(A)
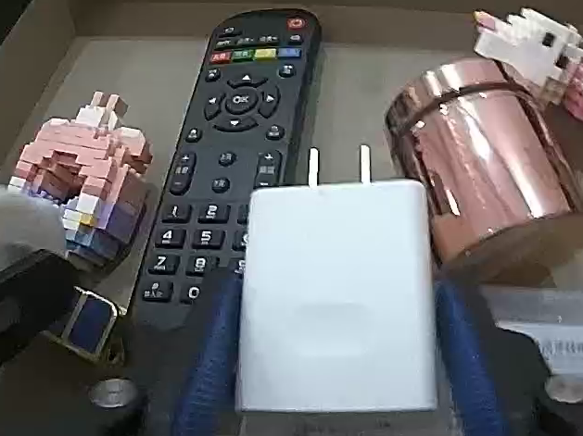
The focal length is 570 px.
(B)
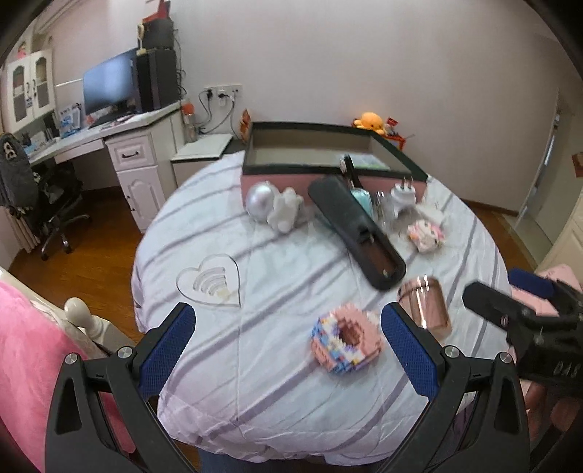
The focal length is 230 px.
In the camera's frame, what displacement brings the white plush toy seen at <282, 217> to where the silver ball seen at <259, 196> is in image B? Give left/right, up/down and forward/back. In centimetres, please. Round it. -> left: 3 cm, up: 3 cm and forward: 1 cm
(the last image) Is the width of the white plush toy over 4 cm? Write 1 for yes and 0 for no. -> 0
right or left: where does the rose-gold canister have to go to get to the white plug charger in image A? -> left
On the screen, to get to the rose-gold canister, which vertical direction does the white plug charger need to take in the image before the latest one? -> up
